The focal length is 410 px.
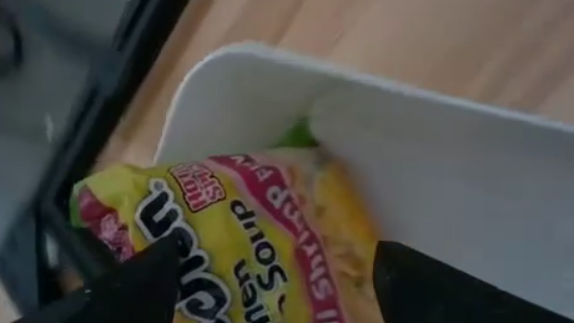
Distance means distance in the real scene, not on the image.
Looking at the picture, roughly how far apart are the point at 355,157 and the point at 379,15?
6.4 cm

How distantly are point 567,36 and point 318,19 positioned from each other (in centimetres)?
9.8

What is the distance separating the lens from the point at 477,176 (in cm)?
16.7

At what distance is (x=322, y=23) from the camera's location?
0.200 metres

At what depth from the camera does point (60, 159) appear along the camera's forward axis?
24.6 centimetres

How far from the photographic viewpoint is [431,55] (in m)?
0.179

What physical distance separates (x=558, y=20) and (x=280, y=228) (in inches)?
5.07

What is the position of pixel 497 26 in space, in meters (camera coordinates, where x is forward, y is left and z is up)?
(0.170, -0.082, 0.052)

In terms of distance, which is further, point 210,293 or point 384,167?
point 384,167

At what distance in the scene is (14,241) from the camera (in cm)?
24.9

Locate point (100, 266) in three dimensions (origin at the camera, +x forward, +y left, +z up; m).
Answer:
(0.225, 0.110, -0.062)

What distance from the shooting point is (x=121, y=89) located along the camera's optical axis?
9.40 inches

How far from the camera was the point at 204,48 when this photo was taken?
22.6cm

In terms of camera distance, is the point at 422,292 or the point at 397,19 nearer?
the point at 422,292

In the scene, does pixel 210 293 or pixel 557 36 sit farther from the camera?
pixel 557 36

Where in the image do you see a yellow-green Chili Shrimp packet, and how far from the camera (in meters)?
[255, 284], 0.121 meters

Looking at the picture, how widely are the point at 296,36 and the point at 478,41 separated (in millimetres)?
80

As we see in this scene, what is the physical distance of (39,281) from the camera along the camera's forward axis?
0.783 ft
